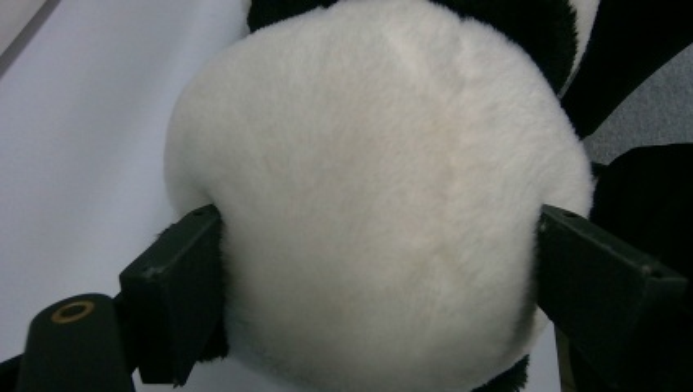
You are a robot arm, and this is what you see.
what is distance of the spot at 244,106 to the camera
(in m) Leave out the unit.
0.08

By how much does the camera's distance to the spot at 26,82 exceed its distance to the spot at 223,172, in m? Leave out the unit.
0.12

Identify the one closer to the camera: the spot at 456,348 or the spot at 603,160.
spot at 456,348

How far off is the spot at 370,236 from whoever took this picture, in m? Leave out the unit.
0.07

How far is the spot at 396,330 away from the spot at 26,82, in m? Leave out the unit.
0.25

